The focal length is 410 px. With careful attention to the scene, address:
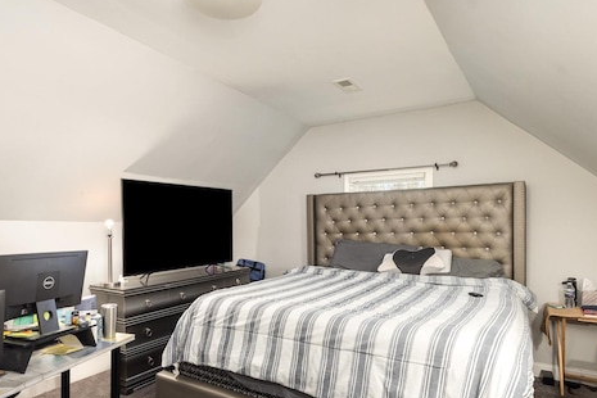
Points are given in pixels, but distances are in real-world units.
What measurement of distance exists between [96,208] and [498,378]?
3.12 meters

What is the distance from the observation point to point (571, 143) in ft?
9.92

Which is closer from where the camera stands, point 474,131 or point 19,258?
point 19,258

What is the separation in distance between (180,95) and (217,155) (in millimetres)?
1020

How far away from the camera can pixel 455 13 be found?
7.04ft

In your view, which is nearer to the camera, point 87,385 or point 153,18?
point 153,18

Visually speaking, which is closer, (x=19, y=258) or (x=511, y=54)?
(x=19, y=258)

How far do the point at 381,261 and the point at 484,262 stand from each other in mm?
850

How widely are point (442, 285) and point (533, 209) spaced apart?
1.16 m

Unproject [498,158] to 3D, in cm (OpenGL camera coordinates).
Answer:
(179, 35, -388)

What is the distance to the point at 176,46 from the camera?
8.77 ft

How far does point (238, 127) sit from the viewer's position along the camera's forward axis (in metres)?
3.99

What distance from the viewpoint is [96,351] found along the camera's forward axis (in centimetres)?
186

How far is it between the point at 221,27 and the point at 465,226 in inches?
108

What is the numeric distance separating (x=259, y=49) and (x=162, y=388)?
2.29 metres

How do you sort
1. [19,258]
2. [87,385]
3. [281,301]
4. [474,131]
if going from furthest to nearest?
[474,131], [87,385], [281,301], [19,258]

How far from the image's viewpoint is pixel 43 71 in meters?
2.26

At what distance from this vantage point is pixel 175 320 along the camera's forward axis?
3.45 meters

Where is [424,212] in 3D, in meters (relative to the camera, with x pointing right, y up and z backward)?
(1.19, -0.14, -4.03)

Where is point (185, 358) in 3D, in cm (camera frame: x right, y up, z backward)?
(-70, -98, -239)

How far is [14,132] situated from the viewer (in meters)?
2.39

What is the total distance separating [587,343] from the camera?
3.50 meters

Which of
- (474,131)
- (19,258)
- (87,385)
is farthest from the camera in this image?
(474,131)
